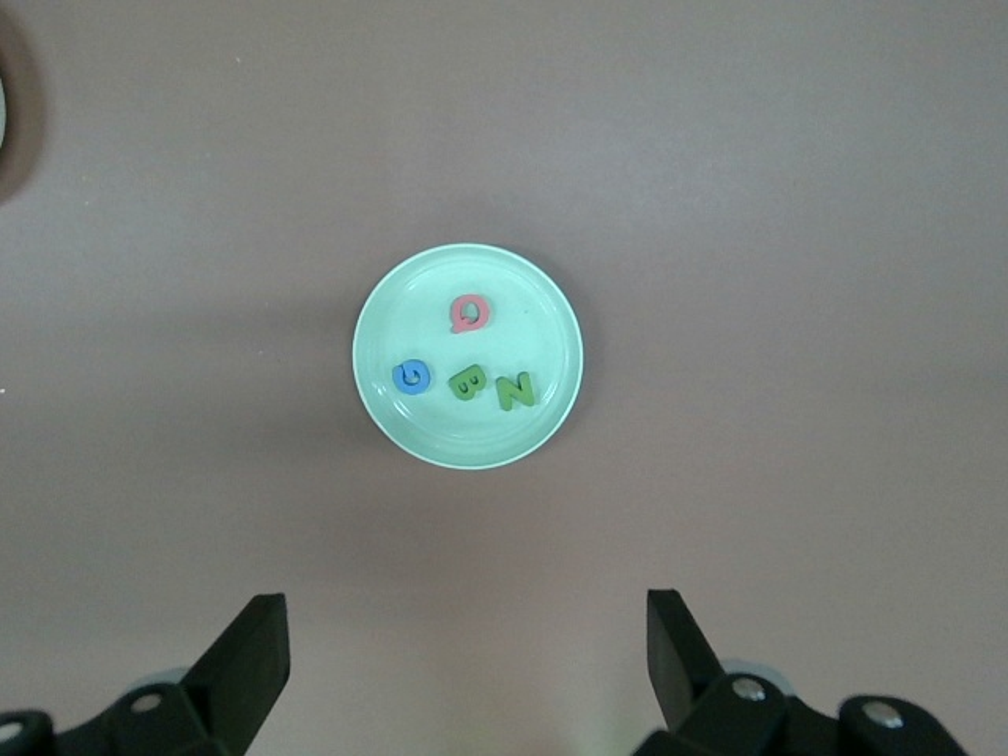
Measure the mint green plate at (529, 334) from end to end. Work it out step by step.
Real size ~ 19.7 cm
Edges: (353, 356), (581, 356)
Size in pixels = 581 - 353 = 228 px
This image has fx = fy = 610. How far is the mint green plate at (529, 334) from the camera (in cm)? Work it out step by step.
Distance = focal length * real size / size in pixels = 610 * 19.7 / 228 = 52.7 cm
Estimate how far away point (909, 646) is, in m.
0.608
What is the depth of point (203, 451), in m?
0.578
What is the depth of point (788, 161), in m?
0.501
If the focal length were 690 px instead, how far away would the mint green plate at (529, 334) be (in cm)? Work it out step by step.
Distance = focal length * real size / size in pixels = 690 * 19.7 / 228 = 59.6 cm
